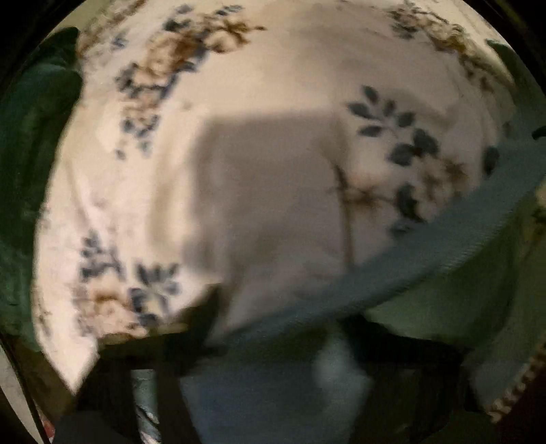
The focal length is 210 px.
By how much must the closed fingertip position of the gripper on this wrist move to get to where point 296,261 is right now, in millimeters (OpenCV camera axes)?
(16, -12, 22)

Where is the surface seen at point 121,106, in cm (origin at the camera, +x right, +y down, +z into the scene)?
(-18.2, -14.8, 16.4)

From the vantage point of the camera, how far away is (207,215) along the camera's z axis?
0.519ft

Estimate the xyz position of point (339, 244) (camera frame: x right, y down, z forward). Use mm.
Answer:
(47, 9, 147)

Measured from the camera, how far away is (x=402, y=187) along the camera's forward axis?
139 mm

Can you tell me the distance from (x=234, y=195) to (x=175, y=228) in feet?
0.194

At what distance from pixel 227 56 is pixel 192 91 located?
50 mm

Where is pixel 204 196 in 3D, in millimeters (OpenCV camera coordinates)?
(-56, -28, 158)

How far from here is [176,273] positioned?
164 mm

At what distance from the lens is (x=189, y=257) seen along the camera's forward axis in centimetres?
16.1

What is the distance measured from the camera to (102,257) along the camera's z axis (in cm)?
17.0

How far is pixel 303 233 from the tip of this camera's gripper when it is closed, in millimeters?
44

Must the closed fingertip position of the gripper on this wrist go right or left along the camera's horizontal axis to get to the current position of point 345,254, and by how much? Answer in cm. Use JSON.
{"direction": "right", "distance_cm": 5.2}

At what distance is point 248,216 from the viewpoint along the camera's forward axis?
0.155m

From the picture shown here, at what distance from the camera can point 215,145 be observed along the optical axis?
15.5 centimetres

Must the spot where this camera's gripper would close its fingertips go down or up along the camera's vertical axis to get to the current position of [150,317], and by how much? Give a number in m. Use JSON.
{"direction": "down", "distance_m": 0.053}

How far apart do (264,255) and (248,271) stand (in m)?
0.017

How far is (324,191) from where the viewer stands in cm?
14.7

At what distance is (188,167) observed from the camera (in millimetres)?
160

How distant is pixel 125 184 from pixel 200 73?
0.441 feet

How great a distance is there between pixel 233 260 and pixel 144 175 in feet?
0.391

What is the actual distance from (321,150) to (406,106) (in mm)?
98
